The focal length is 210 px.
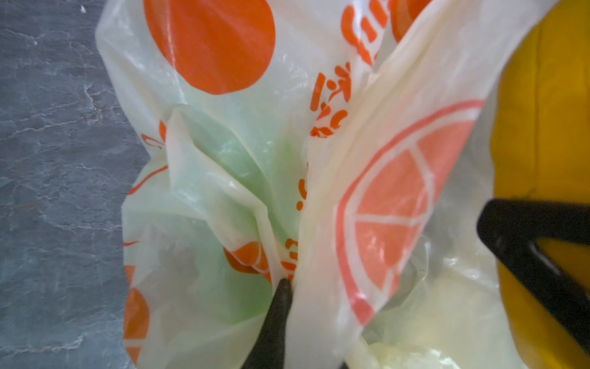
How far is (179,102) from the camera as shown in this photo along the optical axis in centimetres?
9.1

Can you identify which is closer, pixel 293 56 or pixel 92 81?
pixel 293 56

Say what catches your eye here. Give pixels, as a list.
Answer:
- plastic bag (223, 143)

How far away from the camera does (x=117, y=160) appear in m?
0.12

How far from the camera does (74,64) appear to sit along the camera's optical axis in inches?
4.92

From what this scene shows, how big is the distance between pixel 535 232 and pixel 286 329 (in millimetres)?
85

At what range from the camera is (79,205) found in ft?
0.38

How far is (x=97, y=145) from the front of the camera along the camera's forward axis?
12.3 cm

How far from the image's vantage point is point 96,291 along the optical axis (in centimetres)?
11.3

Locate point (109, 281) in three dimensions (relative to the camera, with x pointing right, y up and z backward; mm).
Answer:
(-104, -55, -115)

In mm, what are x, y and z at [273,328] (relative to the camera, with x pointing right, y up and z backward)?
(-7, -45, -65)

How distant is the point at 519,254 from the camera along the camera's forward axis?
0.223 feet

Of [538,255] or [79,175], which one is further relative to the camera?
[79,175]

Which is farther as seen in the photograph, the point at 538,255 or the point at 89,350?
the point at 89,350

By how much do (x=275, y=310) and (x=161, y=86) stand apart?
95 millimetres

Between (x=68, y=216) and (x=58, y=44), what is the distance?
0.320ft

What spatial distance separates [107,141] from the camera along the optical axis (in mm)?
124
